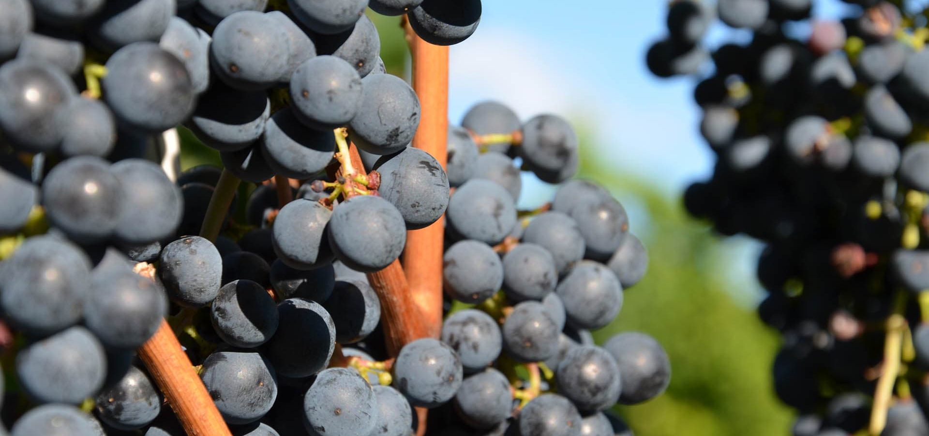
[request] Kindly provide the distance between the blue-black grape at (62, 366) and the single round grape at (148, 87). Measure in millimeters. Digits only.
[reply] 43
[request] Jaw opening for the single round grape at (148, 87), in millimeters? Digits only.
[reply] 15
[request] Give me the width of the grape at (123, 306), please. Measure in millimeters. Digits only.
[reply] 14
[request] If I'm looking through this camera, how far away is the grape at (123, 306), in millimeters? Digits only.
[reply] 213
[request] the blue-black grape at (62, 366) how wide
Measure in millimeters. Digits only.
[reply] 13
[request] What's the camera depth reading for the blue-black grape at (62, 366), in millimeters? Digits only.
[reply] 211
